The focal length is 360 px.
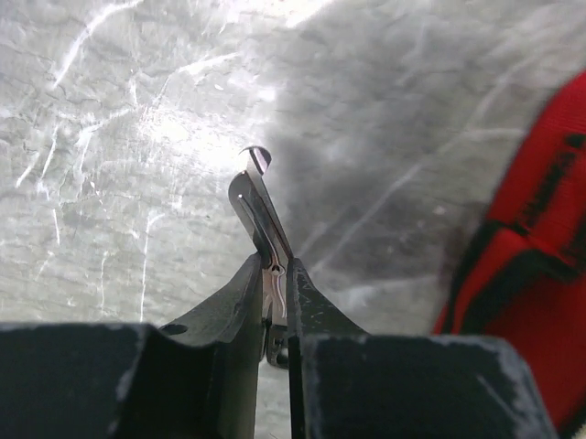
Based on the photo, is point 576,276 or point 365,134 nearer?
point 576,276

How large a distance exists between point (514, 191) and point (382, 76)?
69mm

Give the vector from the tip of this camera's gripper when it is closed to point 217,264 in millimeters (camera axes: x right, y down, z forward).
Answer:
(-33, 5, 36)

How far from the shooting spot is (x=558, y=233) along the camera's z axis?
0.363 ft

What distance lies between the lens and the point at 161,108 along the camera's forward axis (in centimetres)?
15.2

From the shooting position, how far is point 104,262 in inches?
7.49

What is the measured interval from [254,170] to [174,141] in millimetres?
38

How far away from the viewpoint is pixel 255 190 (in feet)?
0.46

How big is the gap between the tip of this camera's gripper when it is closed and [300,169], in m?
0.04

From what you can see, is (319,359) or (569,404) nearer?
(319,359)

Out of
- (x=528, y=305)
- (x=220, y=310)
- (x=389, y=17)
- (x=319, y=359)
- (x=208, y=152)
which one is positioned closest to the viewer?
(x=319, y=359)

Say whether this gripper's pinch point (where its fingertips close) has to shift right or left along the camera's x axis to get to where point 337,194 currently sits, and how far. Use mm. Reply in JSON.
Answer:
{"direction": "right", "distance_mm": 27}

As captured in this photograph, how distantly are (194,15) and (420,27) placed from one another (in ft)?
0.28

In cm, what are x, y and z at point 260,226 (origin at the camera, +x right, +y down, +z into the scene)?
(-1.2, 0.2, 13.8)

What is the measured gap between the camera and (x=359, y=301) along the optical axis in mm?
190

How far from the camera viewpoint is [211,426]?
0.06m

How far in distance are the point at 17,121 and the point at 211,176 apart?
0.09 m

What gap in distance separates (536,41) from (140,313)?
0.742ft

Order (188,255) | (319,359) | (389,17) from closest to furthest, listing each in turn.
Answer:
(319,359)
(389,17)
(188,255)

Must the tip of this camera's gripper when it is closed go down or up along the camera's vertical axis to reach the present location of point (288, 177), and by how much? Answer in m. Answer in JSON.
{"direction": "up", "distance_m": 0.038}

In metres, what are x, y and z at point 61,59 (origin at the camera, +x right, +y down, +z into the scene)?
(-0.095, -0.067, 0.146)

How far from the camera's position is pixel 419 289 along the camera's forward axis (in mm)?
184

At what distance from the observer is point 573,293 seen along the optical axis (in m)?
0.10

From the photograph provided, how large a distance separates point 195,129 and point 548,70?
14.3 cm

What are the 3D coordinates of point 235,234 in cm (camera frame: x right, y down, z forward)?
(-2.8, 0.6, 17.7)

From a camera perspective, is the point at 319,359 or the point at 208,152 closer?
the point at 319,359

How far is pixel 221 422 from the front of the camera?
0.224 ft
